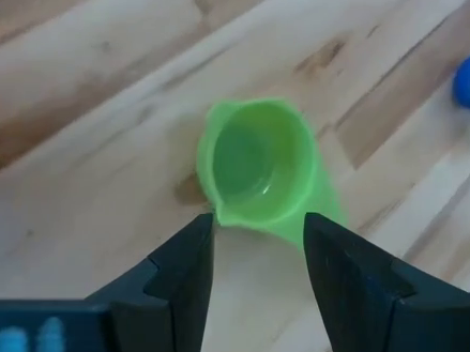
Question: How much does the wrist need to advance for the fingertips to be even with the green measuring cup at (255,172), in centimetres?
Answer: about 9.8cm

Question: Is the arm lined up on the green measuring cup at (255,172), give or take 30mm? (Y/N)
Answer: Y

